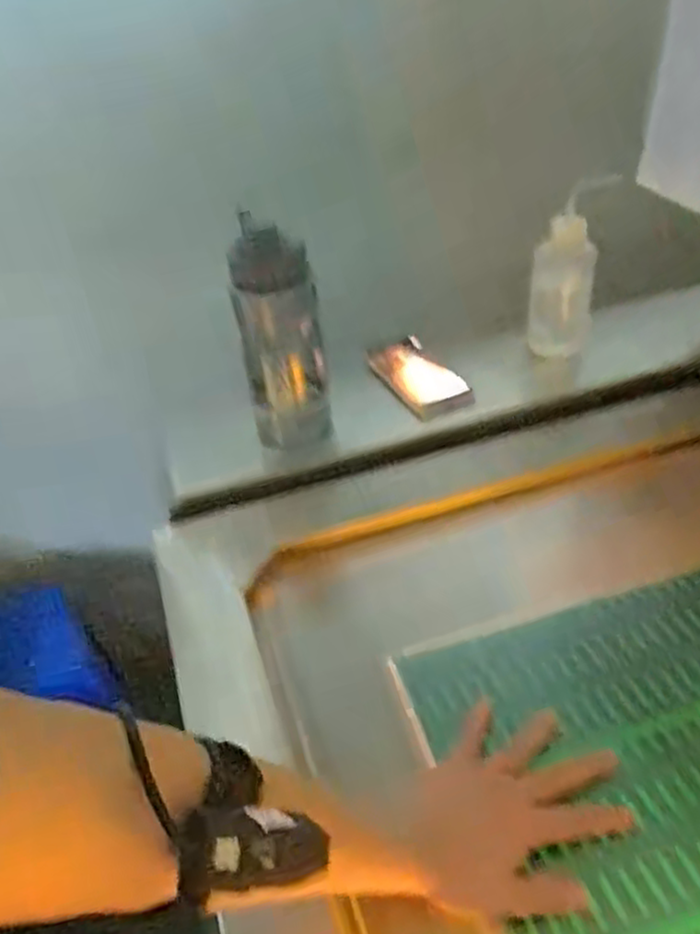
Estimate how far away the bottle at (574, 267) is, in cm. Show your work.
Edges: (587, 179), (545, 360)
Real span: about 23.5 cm
Apparent span = sqrt((587 - 545)^2 + (360 - 179)^2) = 186 px
Focal length: about 720 px
Distance from the camera = focal length * real span / apparent span = 720 * 23.5 / 186 = 91.0 cm
